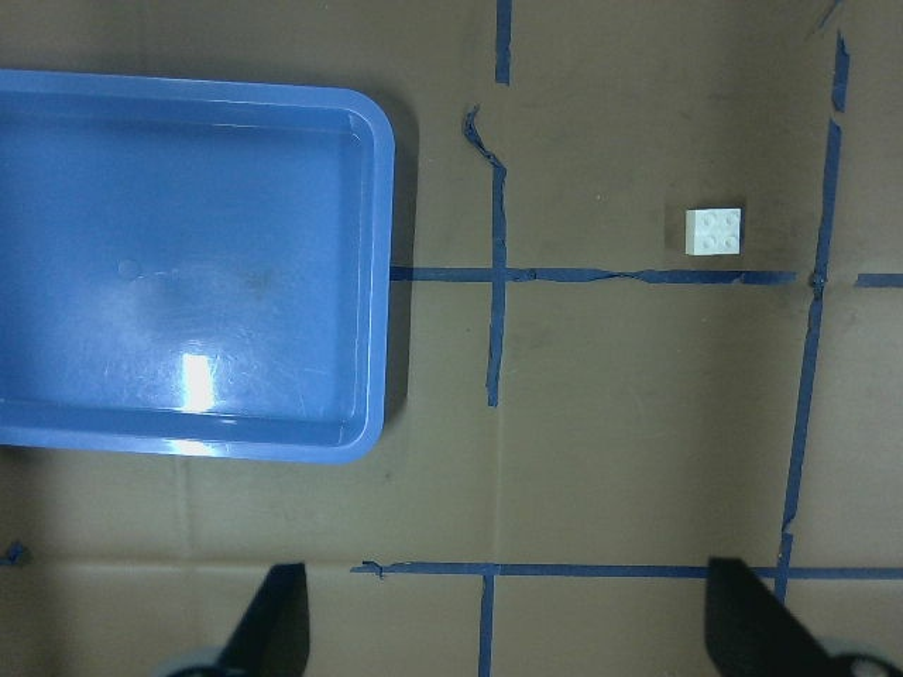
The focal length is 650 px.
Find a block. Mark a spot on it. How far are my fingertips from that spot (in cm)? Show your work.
Where the fingertips would meet: at (504, 579), depth ≈ 16.0 cm
Block: at (713, 229), depth ≈ 45.8 cm
Ahead = object depth - fingertip depth = 45.8 - 16.0 = 29.8 cm
Right of the fingertips ≈ 16.7 cm
Down from the fingertips ≈ -13.4 cm
Straight-line distance = sqrt(ahead^2 + right^2 + down^2) = sqrt(29.8^2 + 16.7^2 + (-13.4)^2) = 36.7 cm
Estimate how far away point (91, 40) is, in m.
0.457
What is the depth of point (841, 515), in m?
0.521
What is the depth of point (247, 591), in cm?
53.6
